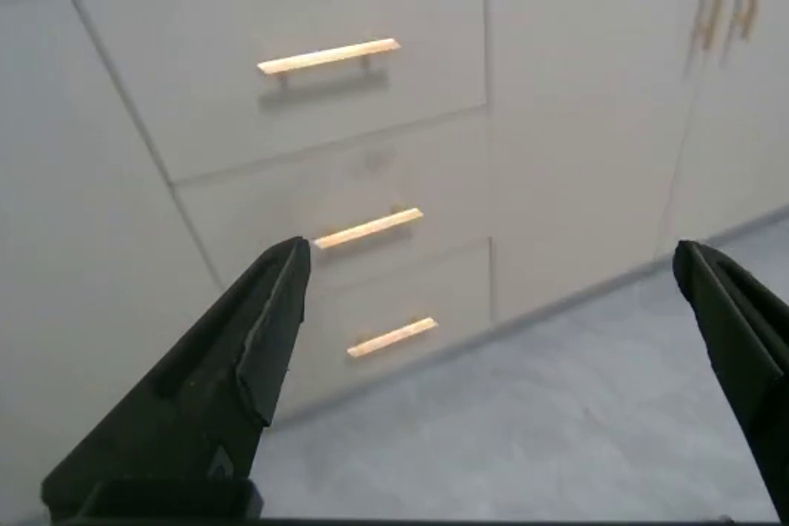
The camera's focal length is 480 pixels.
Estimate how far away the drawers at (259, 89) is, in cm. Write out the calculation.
Actual size ≈ 40.8 cm
Endpoints: (130, 89), (485, 89)
Apparent size = 485 − 130 = 355 px
Distance = focal length × actual size / apparent size = 480 × 40.8 / 355 = 55.2 cm
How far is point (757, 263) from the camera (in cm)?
113.7
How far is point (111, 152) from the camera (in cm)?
48.9
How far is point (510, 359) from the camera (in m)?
0.950
